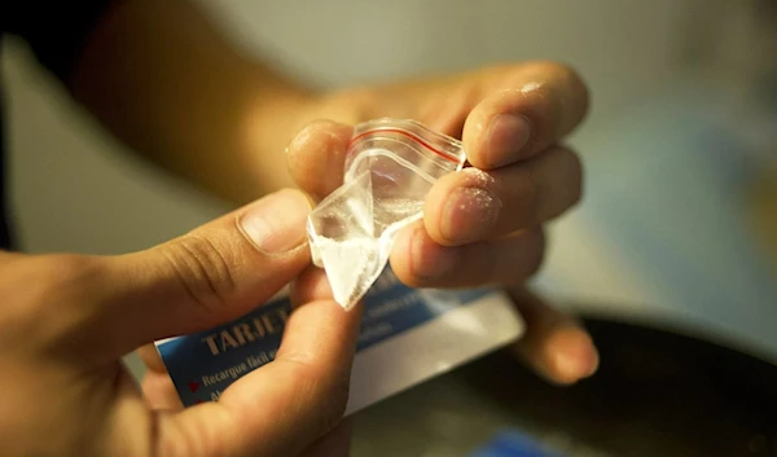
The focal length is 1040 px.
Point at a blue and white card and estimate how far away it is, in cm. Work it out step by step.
Pixel: (380, 351)
Opposite edges: (165, 364), (522, 323)
Apparent size = sqrt((522 - 165)^2 + (364 - 323)^2) = 359 px
True size ≈ 8.4 cm
Distance from the camera = focal length * true size / apparent size = 1040 * 8.4 / 359 = 24.3 cm
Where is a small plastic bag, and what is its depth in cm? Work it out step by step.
Pixel: (377, 201)
Opposite edges: (329, 282), (422, 126)
Apparent size = sqrt((422 - 329)^2 + (282 - 126)^2) = 182 px
True size ≈ 3.8 cm
Distance from the camera = focal length * true size / apparent size = 1040 * 3.8 / 182 = 21.7 cm
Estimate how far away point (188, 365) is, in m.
0.218
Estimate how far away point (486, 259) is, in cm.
25.7
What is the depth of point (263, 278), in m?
0.218
